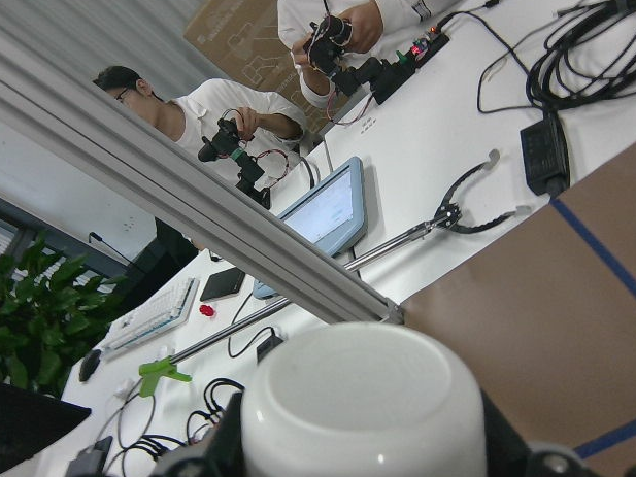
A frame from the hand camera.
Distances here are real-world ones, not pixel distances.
Between point (301,414) and point (378,88), the distance is 1046mm.
Checking point (301,414) against point (402,209), the one with less depth is point (301,414).
Of the two, point (378,88) and point (415,352), the farther is point (378,88).
Looking at point (617,101) and point (368,145), what sits nearer the lens is point (617,101).
